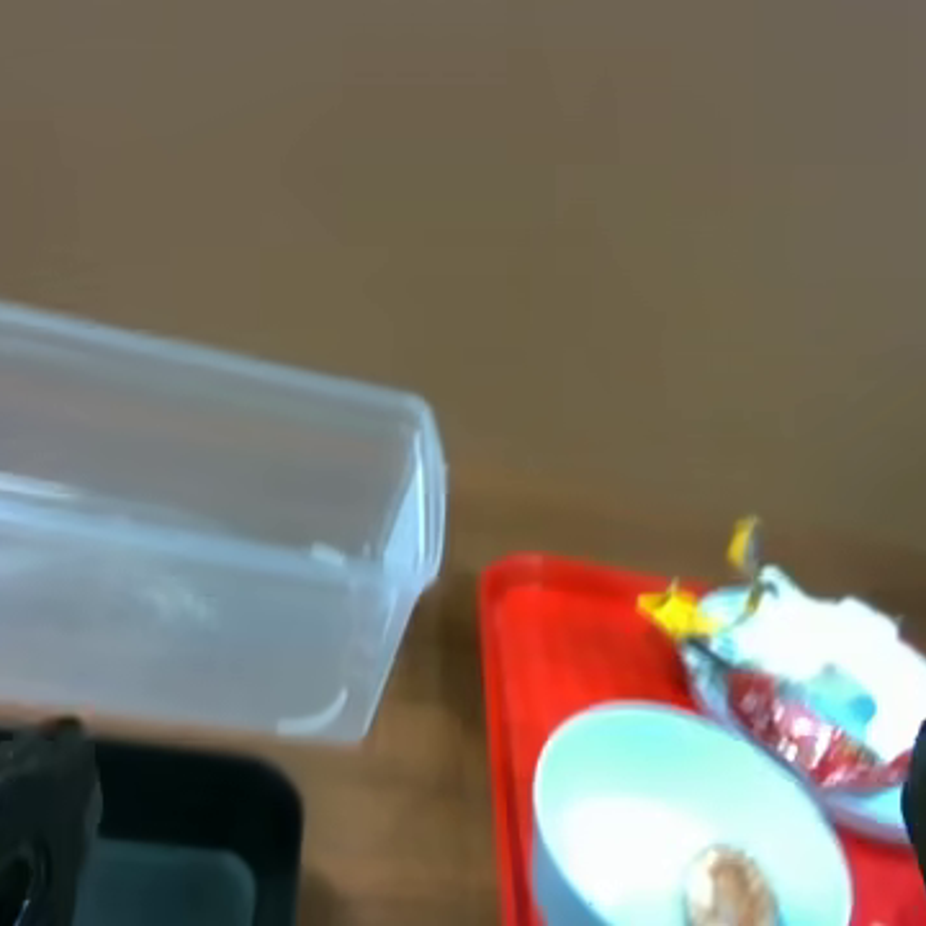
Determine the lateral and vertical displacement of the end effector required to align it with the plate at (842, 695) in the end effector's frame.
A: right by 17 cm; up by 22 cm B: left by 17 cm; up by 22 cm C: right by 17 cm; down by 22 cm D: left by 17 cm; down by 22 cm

C: right by 17 cm; down by 22 cm

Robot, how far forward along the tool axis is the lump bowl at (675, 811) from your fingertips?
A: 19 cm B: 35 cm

A: 19 cm

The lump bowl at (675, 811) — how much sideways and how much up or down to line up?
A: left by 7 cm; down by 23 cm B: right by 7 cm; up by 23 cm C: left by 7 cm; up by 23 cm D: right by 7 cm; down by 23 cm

D: right by 7 cm; down by 23 cm

